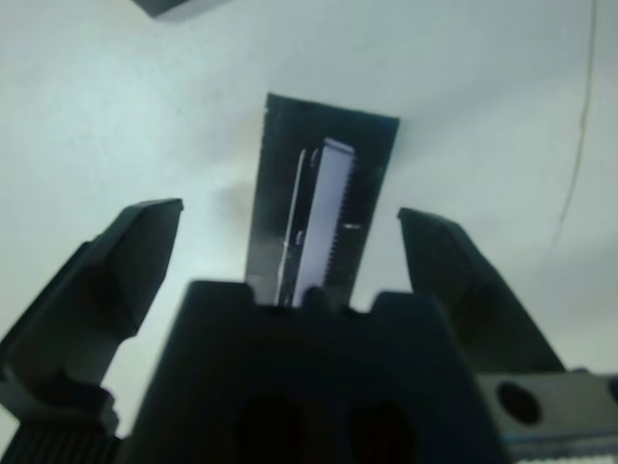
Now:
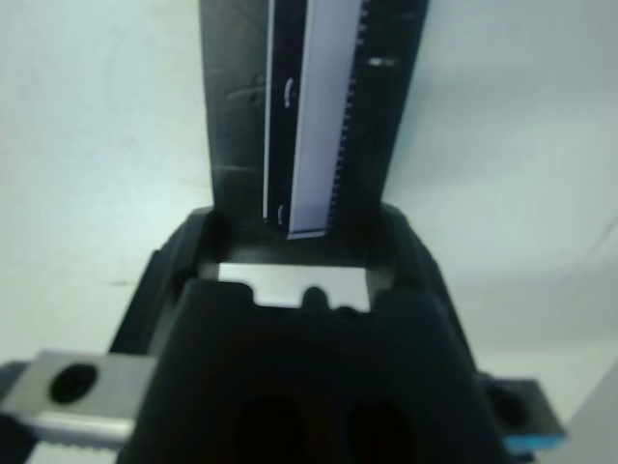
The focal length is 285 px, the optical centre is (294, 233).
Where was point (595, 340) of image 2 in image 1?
[611, 315]
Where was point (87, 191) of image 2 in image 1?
[164, 287]
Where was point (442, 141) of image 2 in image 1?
[383, 200]
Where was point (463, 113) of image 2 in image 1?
[390, 179]
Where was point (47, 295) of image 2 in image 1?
[146, 364]
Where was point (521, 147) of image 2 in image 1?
[446, 186]
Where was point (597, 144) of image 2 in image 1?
[511, 165]
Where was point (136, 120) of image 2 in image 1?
[187, 238]
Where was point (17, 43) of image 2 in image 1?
[113, 213]
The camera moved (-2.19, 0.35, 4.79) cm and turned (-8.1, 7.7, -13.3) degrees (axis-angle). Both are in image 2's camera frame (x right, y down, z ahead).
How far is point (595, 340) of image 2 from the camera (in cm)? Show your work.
Match in image 1: (611, 315)
Lens distortion: too large to triangulate
Depth ~ 19.0 cm
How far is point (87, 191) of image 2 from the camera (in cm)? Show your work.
Match in image 1: (164, 287)
Lens distortion: small
Without the rotation = (164, 287) rotated by (8.1, -7.7, 13.3) degrees = (111, 211)
Disparity in x = 111 - 87 = 24 px
Pixels from centre = 111 - 294 = -183 px
Depth = (focal length * move right - pixels from centre * move ahead) / disparity = (285 * (-2.19) - (-183) * 4.79) / 24 = (-624.15 - (-876.57)) / 24 = 252.42 / 24 = 10.5 cm
